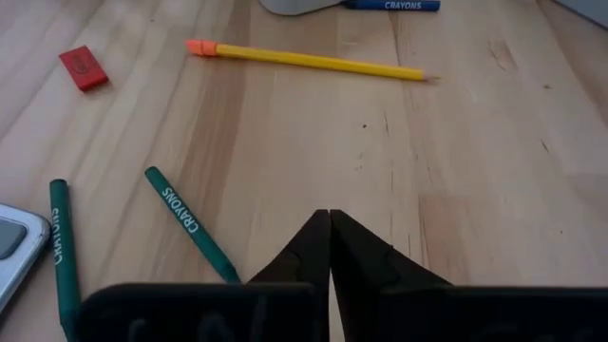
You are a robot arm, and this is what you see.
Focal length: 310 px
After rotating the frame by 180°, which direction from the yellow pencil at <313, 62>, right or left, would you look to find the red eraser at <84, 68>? Right.
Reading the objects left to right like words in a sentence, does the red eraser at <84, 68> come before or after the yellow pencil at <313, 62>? Before.
